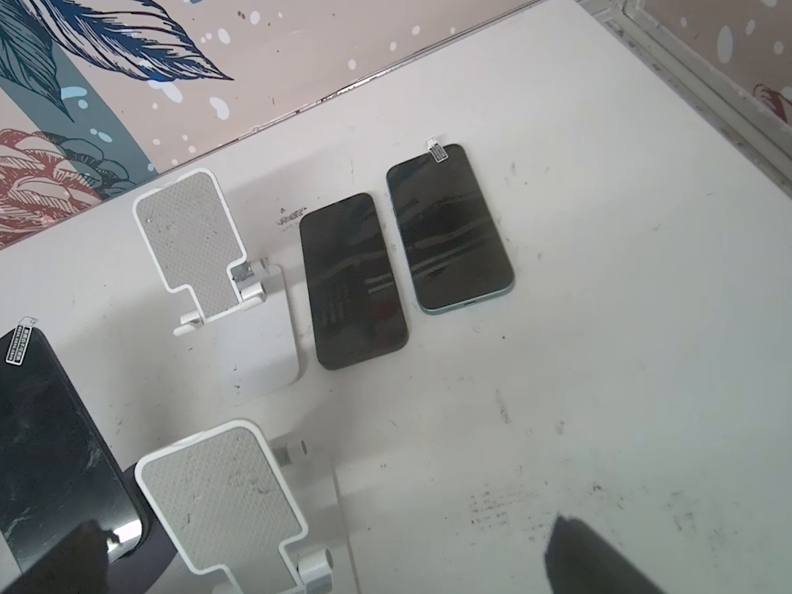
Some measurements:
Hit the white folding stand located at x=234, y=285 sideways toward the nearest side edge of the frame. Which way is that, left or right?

Left

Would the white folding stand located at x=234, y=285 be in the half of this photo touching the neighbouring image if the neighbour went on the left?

Yes

